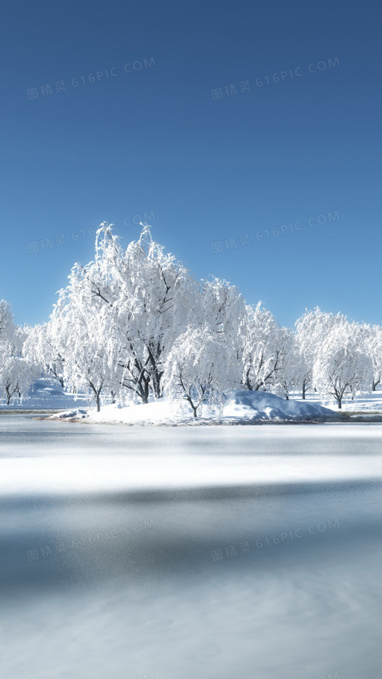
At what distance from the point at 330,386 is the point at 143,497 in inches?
1941

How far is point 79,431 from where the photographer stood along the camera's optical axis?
24625 millimetres

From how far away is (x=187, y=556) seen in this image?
564cm

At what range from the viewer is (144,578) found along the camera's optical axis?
4.96 metres

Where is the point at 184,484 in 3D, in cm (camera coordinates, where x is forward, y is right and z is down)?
(986, -10, 230)

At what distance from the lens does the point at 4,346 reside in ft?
223

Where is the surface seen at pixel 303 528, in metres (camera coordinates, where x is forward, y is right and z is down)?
(6.68, 1.21, 2.04)

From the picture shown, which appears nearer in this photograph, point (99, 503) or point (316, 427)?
point (99, 503)

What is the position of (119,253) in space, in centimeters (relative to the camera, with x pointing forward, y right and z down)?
(3294, -381, -455)

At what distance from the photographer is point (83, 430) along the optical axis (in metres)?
25.4

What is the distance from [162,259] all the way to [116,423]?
9.08 m

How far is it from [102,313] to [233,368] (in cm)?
716

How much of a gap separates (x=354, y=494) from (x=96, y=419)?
25118mm

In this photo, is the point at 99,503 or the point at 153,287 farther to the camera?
the point at 153,287

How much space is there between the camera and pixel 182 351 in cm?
2989

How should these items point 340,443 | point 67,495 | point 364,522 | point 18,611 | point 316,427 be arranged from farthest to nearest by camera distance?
point 316,427, point 340,443, point 67,495, point 364,522, point 18,611

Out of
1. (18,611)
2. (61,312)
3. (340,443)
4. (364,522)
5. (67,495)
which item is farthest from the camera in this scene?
(61,312)

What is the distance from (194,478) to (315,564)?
17.0 ft

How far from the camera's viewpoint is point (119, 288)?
107 ft

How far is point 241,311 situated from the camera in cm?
3538

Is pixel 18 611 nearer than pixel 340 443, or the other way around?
pixel 18 611

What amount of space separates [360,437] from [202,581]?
1711 centimetres

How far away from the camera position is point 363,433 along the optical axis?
2364 centimetres
